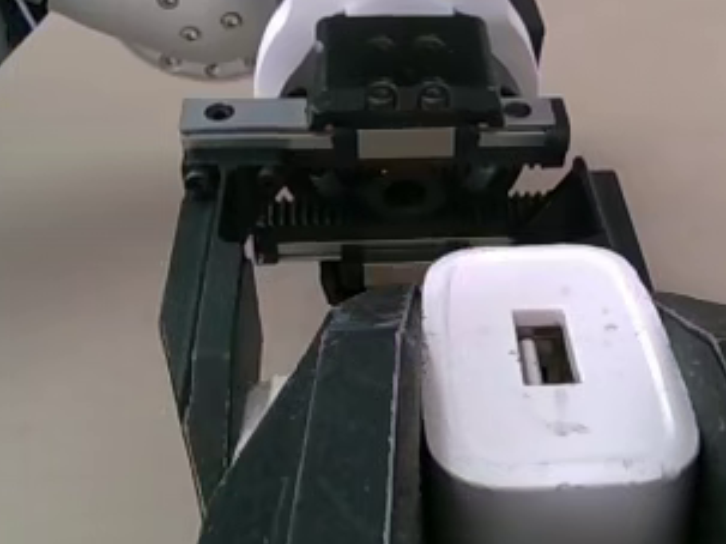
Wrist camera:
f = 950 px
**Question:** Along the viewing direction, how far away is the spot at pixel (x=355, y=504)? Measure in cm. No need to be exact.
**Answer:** 6 centimeters

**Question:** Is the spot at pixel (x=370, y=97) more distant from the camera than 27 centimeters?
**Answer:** No

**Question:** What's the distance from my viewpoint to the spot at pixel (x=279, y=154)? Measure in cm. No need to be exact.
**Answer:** 18 centimeters

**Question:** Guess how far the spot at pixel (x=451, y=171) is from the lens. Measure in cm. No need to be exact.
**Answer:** 19 centimeters

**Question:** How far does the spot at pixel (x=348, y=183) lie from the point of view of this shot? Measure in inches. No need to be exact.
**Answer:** 8 inches

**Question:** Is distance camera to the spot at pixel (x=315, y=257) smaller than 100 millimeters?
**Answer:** No

